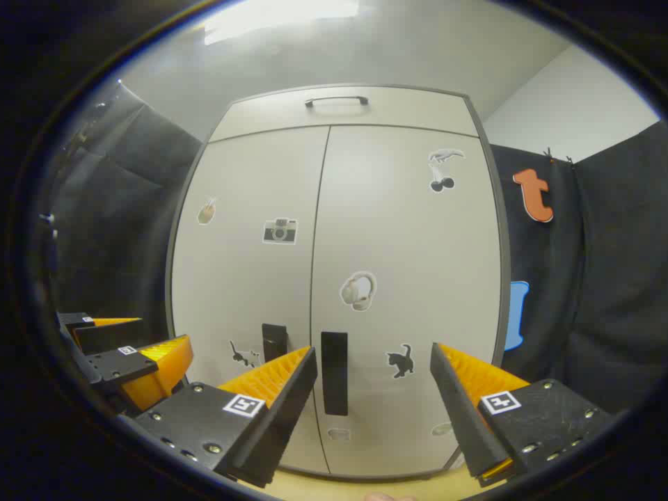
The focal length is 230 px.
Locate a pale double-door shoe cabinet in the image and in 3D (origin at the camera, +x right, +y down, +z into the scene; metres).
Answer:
(344, 229), at (0.012, -0.029, 0.278)

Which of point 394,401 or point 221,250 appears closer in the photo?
point 394,401

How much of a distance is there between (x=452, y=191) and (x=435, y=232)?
0.078m

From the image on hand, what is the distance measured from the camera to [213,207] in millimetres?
327

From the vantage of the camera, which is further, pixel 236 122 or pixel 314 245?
pixel 236 122

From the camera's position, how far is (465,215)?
0.838ft

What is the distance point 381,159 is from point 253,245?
0.228 meters

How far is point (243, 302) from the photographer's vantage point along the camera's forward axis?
0.277m

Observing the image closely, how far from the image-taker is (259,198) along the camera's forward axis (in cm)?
31.3

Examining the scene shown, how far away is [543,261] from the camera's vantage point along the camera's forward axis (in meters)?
0.544

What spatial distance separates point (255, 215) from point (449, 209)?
0.877ft

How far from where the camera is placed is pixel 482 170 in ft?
0.874

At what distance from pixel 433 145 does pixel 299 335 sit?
1.207ft

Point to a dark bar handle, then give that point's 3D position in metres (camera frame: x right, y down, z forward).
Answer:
[363,100], at (0.041, -0.332, 0.343)

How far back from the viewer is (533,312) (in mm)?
524

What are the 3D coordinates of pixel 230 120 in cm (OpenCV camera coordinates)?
(-23.1, -30.3, 35.6)

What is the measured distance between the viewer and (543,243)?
552mm

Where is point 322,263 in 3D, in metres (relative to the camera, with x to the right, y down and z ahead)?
(-0.014, 0.018, 0.272)

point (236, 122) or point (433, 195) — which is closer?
point (433, 195)
